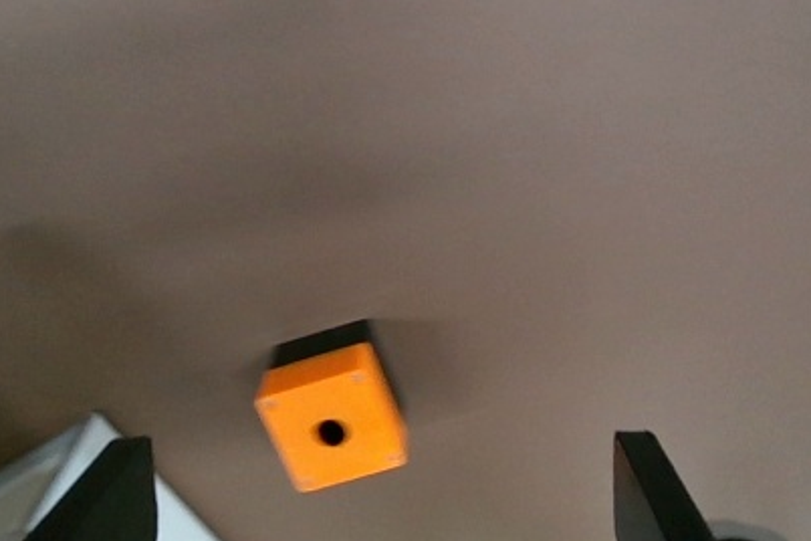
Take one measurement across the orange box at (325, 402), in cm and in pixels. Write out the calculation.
True size ≈ 9.8 cm
Endpoints: (304, 337), (351, 478)
Apparent size = √((351 - 304)² + (478 - 337)²) = 149 px
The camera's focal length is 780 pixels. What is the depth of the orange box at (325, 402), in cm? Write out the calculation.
Depth = focal length · true size / apparent size = 780 · 9.8 / 149 = 51.3 cm
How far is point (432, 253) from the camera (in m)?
0.529
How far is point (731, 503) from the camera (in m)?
0.607
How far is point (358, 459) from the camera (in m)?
0.506
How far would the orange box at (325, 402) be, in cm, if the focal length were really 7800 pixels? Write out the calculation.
Depth = focal length · true size / apparent size = 7800 · 9.8 / 149 = 513.0 cm
